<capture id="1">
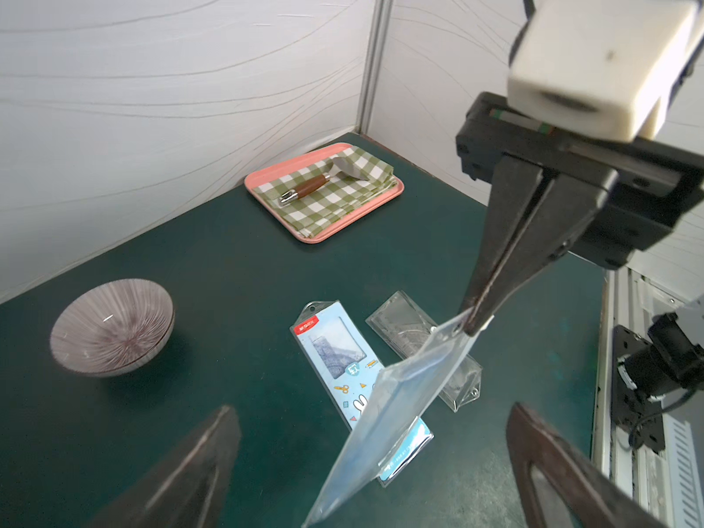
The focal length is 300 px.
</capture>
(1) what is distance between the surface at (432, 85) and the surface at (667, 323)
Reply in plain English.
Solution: About 25.0 inches.
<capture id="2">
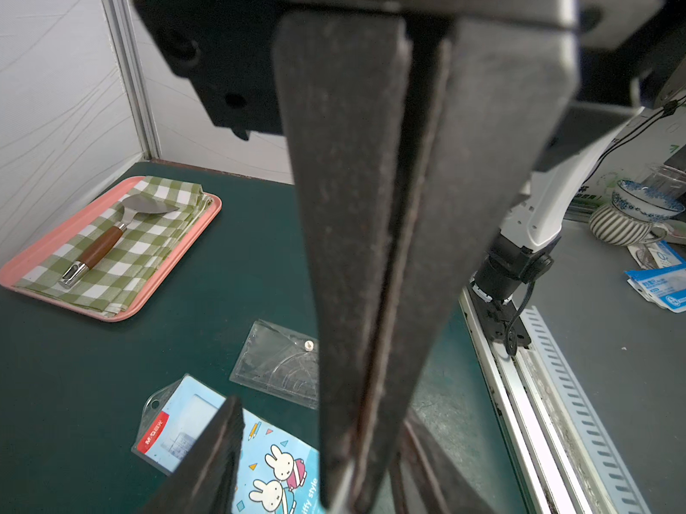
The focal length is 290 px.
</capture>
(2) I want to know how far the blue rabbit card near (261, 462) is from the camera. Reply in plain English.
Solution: It's about 11.8 inches away.
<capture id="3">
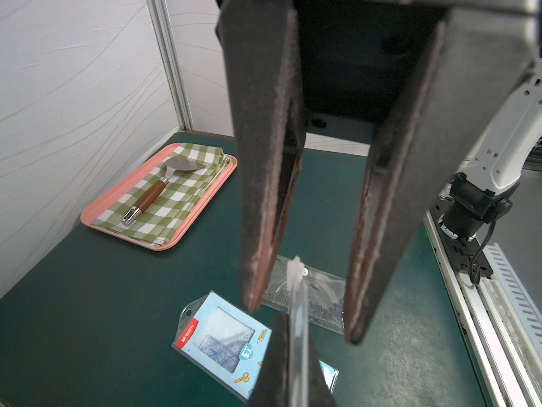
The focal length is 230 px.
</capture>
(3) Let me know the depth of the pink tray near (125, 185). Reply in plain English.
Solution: That's 21.7 inches.
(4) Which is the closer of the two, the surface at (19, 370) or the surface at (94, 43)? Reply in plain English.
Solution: The surface at (19, 370) is the nearer one.
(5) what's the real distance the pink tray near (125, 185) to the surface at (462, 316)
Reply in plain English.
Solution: It comes to 27.9 inches.
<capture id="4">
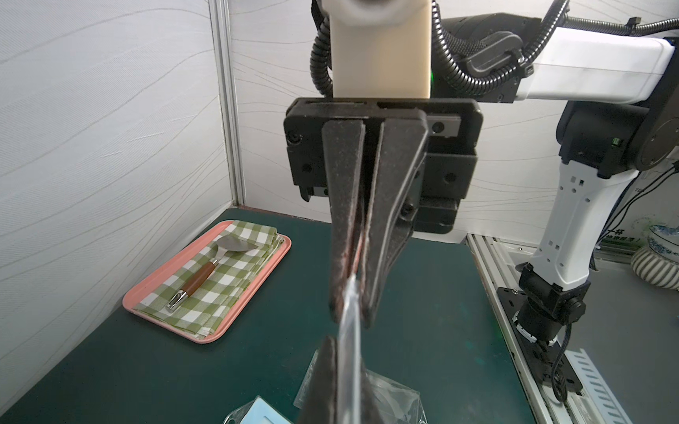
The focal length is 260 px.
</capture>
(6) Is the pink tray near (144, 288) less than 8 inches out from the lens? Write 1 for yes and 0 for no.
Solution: 0
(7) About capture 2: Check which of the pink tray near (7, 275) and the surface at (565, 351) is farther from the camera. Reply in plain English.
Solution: The farther one is the surface at (565, 351).
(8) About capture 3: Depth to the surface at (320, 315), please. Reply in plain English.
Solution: About 14.1 inches from the camera.
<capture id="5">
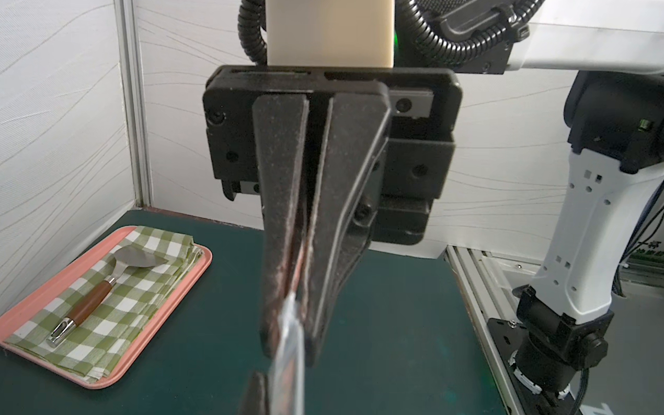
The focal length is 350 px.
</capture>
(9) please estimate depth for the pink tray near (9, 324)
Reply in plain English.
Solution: The camera is 17.2 inches from the pink tray near (9, 324).
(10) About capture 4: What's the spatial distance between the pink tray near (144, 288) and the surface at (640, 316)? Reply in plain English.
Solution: I get 40.6 inches.
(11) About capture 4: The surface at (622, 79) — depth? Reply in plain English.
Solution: Somewhere near 10.2 inches.
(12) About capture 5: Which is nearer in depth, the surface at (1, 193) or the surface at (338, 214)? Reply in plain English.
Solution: It looks like the surface at (338, 214) is nearer.
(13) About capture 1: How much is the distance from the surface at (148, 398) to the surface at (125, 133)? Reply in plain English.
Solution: They're about 12.9 inches apart.
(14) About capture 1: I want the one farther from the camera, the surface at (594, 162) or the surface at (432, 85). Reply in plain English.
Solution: The surface at (432, 85) is the more distant one.
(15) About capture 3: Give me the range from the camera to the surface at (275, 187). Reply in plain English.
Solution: Maybe 2.7 inches.
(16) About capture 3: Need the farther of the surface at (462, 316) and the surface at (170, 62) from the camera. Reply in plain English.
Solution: It's the surface at (170, 62).
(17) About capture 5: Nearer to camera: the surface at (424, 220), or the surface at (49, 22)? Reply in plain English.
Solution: That's the surface at (424, 220).
